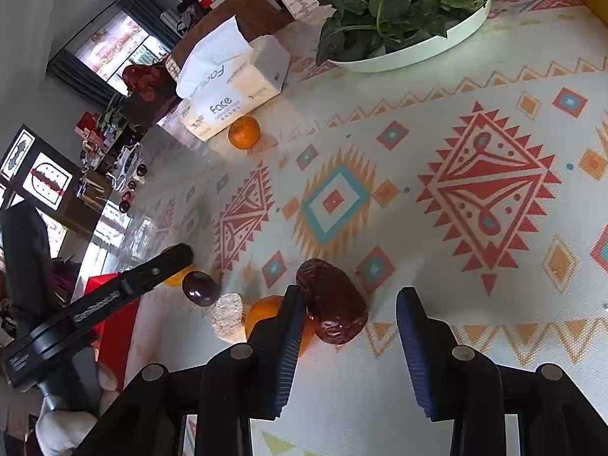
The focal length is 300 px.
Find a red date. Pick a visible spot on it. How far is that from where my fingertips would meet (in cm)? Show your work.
Where the fingertips would meet: pixel (350, 299), depth: about 12.9 cm
Red date: pixel (332, 300), depth: about 12.8 cm
Ahead = object depth - fingertip depth = 12.8 - 12.9 = -0.1 cm
Right of the fingertips: about -0.8 cm
Down from the fingertips: about 0.0 cm
Total distance = sqrt(ahead^2 + right^2 + down^2) = sqrt((-0.1)^2 + (-0.8)^2 + 0.0^2) = 0.8 cm
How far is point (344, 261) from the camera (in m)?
0.160
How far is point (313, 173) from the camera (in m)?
0.212
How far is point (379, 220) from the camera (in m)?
0.161
